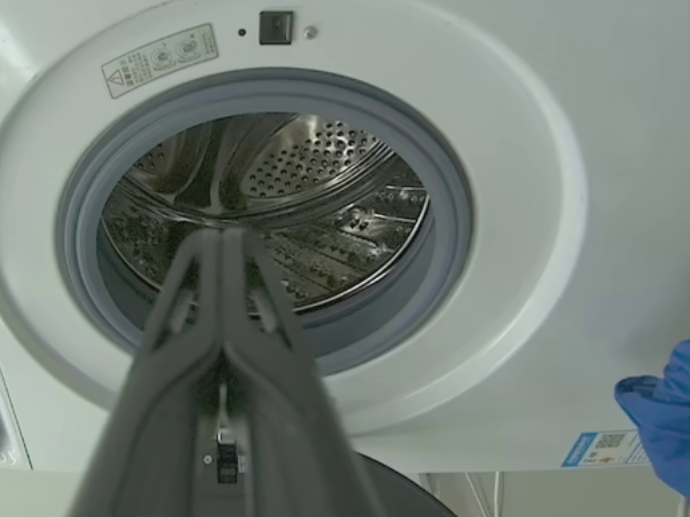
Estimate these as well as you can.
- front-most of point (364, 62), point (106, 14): point (106, 14)
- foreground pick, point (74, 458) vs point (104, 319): point (104, 319)
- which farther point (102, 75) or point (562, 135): point (562, 135)
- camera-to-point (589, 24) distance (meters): 0.440
